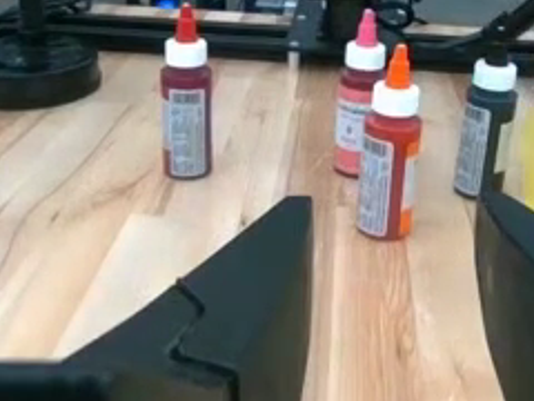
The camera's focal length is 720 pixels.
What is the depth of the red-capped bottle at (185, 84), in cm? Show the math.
Actual size ≈ 11.8 cm
Opposite edges: (185, 5), (185, 177)
Size in the image = 177 − 5 = 172 px
Distance = focal length × actual size ÷ size in the image = 720 × 11.8 ÷ 172 = 49.4 cm
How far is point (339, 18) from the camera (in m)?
0.74
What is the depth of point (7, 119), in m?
0.58
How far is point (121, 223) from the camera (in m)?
0.45
